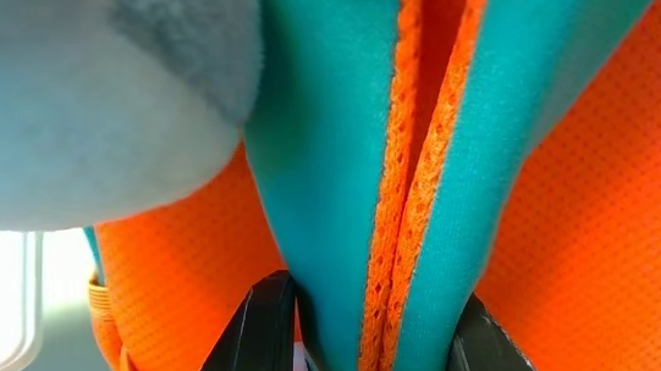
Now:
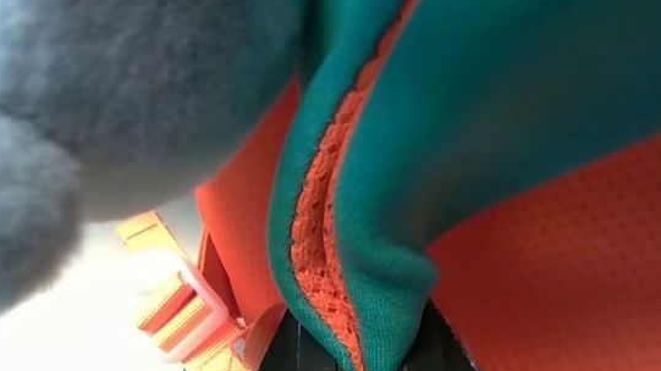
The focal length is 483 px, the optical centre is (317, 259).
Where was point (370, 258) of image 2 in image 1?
moved
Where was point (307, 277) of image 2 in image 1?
moved
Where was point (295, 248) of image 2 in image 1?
moved
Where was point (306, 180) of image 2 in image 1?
moved
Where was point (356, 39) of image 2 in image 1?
out of view
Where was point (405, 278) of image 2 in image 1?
moved
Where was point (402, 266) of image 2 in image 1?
moved
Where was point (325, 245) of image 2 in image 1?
moved
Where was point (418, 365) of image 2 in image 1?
on the gripper
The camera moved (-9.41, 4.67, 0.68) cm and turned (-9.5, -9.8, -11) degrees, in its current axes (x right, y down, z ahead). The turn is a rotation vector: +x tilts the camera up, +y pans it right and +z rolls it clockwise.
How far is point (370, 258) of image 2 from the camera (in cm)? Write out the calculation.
Match in image 1: it moved, so can't triangulate
Estimated depth ≈ 8.1 cm
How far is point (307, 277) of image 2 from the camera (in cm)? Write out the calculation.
Match in image 1: it moved, so can't triangulate
Estimated depth ≈ 8.6 cm
